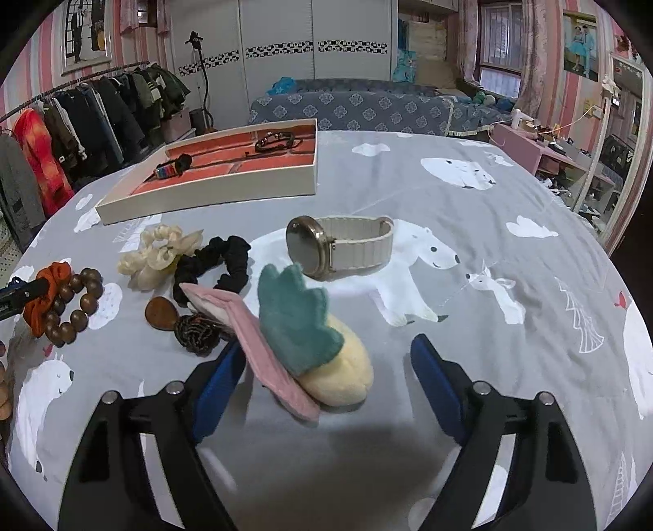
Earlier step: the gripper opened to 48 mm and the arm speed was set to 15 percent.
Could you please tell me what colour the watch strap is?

The watch strap is white.

what is distance of the cream scrunchie near <159, 253> to the camera
(Unit: mm)

156 millimeters

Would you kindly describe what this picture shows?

A gripper reaches over a round table with a grey polar bear cloth, where scrunchies, a watch, a beaded bracelet and a plush hair accessory lie near a shallow box, with a bedroom behind.

Now find how far the cream scrunchie near <159, 253> is from the plush pineapple clip near <323, 351>. (Unit: mm)

150 millimeters

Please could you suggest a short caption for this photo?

Gripper over hair accessories on a bedroom table

Give the depth of the plush pineapple clip near <323, 351> relative to the camera. (Unit: mm)

76 millimeters

How far from the camera would you say the spot at pixel <319, 424> is? (Unit: mm)

107 millimeters

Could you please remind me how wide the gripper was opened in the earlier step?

48 mm

